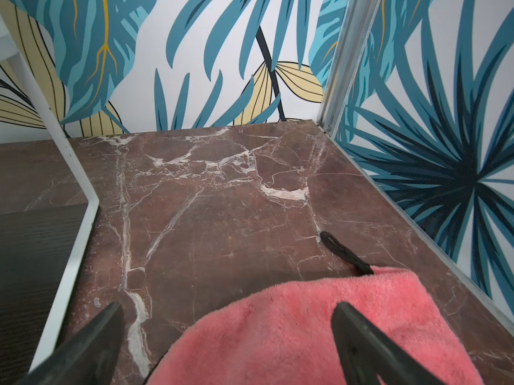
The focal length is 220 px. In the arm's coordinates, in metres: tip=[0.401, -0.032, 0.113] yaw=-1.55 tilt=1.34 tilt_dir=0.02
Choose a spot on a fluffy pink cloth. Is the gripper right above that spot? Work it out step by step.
Fluffy pink cloth: pixel (263, 340)
Going straight down, the gripper lands at: (228, 367)
Offset right in the image ≈ 0.024 m
Offset up in the image ≈ 0.013 m
Image right, in the arm's axes = (cos(yaw), sin(yaw)) = (cos(-1.55), sin(-1.55)) = (0.021, -1.000)
Image up, in the arm's axes = (-sin(yaw), cos(yaw)) = (1.000, 0.021)
Move = offset right × image right + offset up × image up = 0.024 × (0.021, -1.000) + 0.013 × (1.000, 0.021) = (0.014, -0.024) m
Goal = tip + move = (0.401, -0.032) + (0.014, -0.024) = (0.415, -0.056) m
Distance to move = √(0.014² + (-0.024)²) = 0.028 m
Lined up (within 0.02 m)? 0.028 ≥ 0.02, so no
